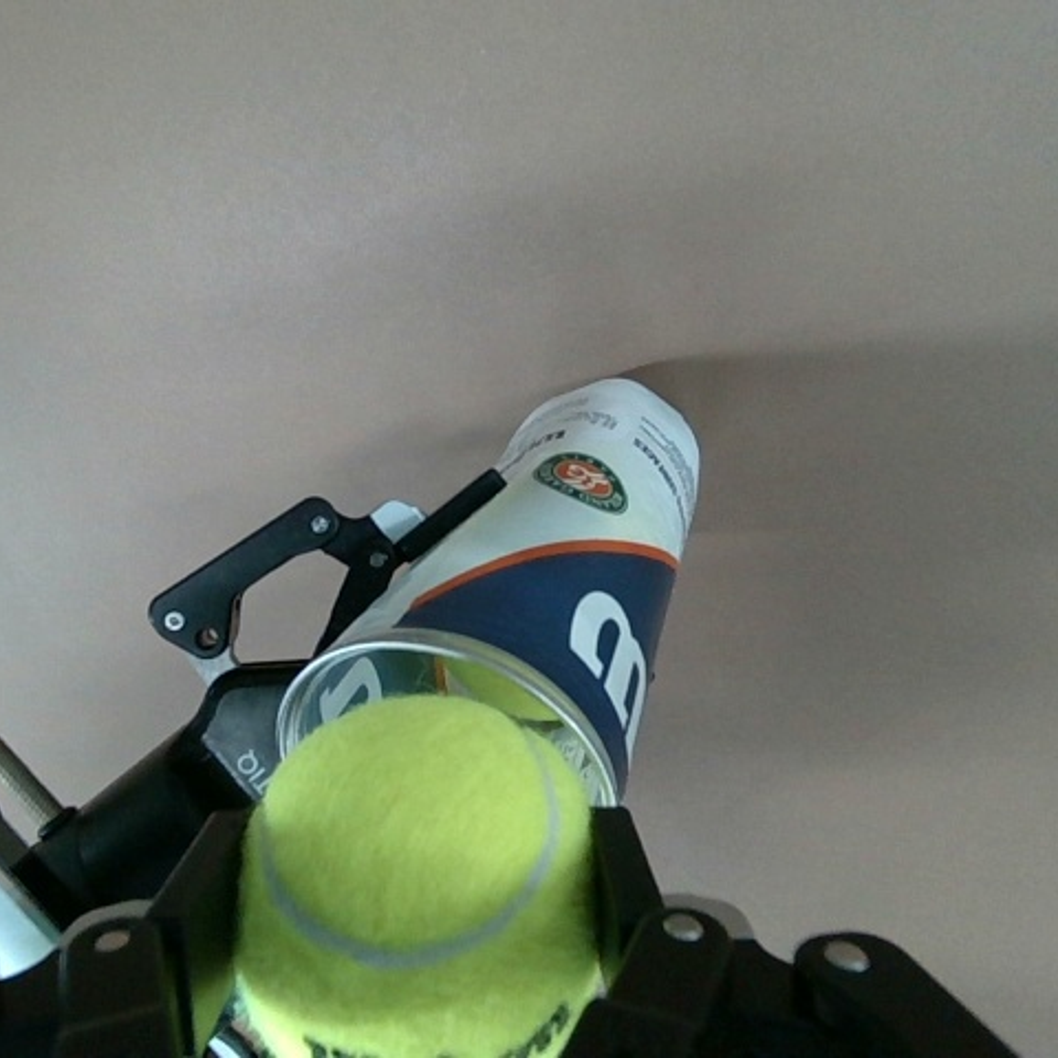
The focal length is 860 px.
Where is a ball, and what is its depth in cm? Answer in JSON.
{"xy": [417, 871], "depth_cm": 12.5}
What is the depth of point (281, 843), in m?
0.13
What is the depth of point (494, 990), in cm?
11.9
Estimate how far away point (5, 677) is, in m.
0.66
